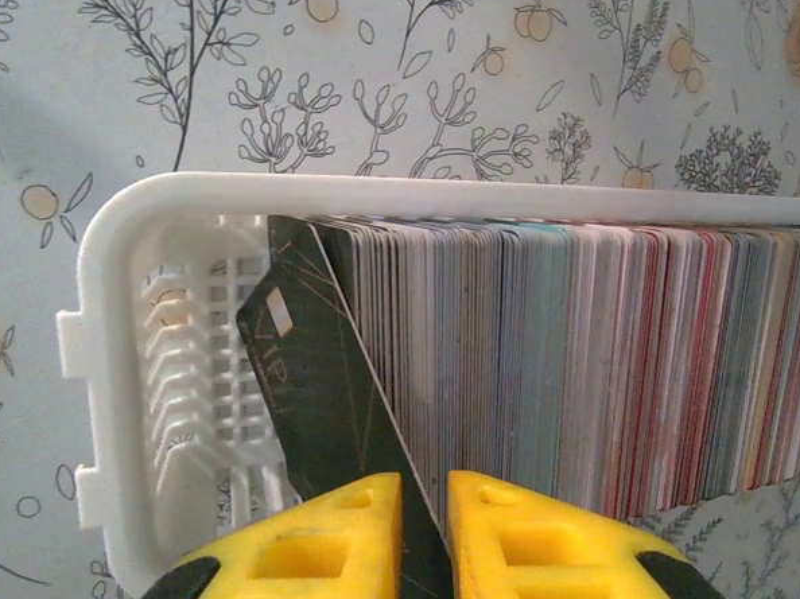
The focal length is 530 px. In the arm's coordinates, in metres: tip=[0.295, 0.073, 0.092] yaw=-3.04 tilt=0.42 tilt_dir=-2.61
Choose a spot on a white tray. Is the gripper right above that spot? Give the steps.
White tray: pixel (391, 194)
Where the gripper would land: (400, 458)
Gap right in the image: about 0.009 m
Gap up in the image: about 0.049 m
Image right, in the arm's axes = (cos(yaw), sin(yaw)) = (cos(-3.04), sin(-3.04)) = (-0.995, -0.101)
Image up, in the arm's axes = (-sin(yaw), cos(yaw)) = (0.101, -0.995)
Move = gap right * image right + gap up * image up = 0.009 * (-0.995, -0.101) + 0.049 * (0.101, -0.995) = (-0.004, -0.050) m
Goal = tip + move = (0.295, 0.073) + (-0.004, -0.050) = (0.291, 0.023) m
Distance to move = sqrt((-0.004)^2 + (-0.050)^2) = 0.050 m
Lined up (within 0.02 m)? 0.050 >= 0.02, so no
